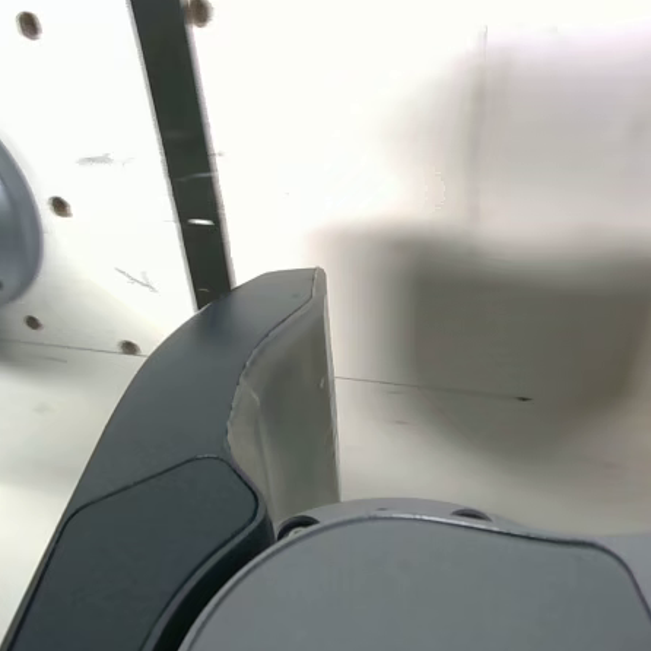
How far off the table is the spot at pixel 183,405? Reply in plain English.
Its height is 132 mm.

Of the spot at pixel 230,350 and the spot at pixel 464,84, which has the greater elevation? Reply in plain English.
It's the spot at pixel 230,350.

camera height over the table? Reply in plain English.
The camera is at 189 mm.

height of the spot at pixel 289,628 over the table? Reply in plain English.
Its height is 162 mm.

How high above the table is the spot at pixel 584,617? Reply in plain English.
Its height is 156 mm.

